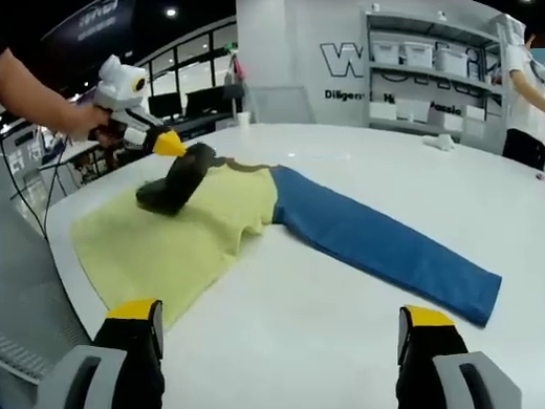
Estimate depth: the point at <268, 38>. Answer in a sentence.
The z-distance from the camera to the point at <268, 38> is 2.22 m.

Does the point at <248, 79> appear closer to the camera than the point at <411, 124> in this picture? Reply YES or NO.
NO

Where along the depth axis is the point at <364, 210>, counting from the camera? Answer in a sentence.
In this image, the depth of the point at <364, 210> is roughly 0.30 m.

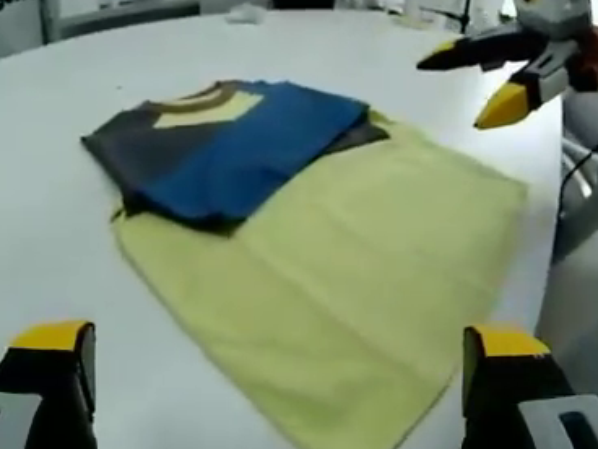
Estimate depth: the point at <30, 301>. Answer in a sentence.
The z-distance from the camera to the point at <30, 301> is 0.17 m.

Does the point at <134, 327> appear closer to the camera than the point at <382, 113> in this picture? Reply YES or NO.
YES

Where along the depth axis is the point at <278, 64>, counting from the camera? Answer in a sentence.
In this image, the depth of the point at <278, 64> is roughly 0.60 m.

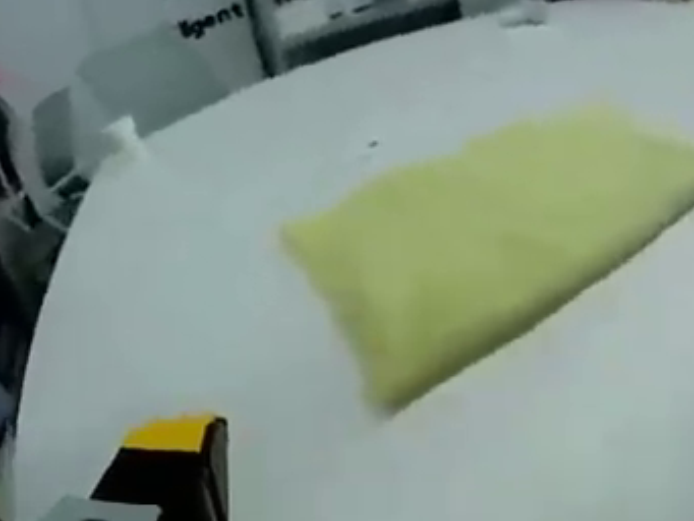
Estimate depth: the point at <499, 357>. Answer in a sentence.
The z-distance from the camera to the point at <499, 357> is 0.23 m.

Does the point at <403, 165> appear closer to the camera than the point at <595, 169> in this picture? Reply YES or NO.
NO

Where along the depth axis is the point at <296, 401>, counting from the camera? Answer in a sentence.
In this image, the depth of the point at <296, 401> is roughly 0.25 m.

